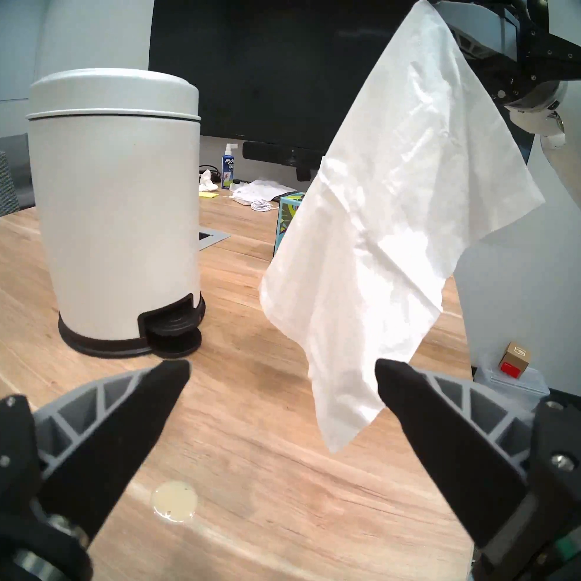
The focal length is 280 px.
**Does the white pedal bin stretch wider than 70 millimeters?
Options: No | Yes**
Yes

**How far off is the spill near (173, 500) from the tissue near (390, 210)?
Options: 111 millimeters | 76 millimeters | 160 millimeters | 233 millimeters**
233 millimeters

